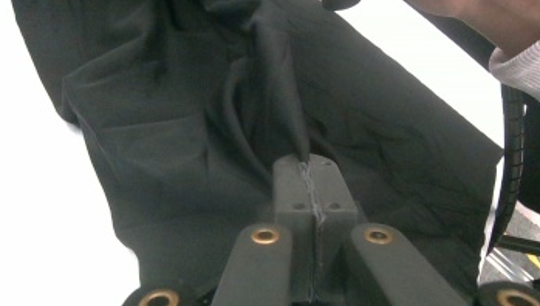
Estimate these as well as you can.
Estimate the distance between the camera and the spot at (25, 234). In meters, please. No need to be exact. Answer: I'd say 0.14 m.
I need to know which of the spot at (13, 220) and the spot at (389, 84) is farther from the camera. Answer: My answer is the spot at (389, 84).
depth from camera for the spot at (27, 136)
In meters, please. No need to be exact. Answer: It's roughly 0.16 m from the lens.
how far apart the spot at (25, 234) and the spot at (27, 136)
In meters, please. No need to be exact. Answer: 0.05 m or so.
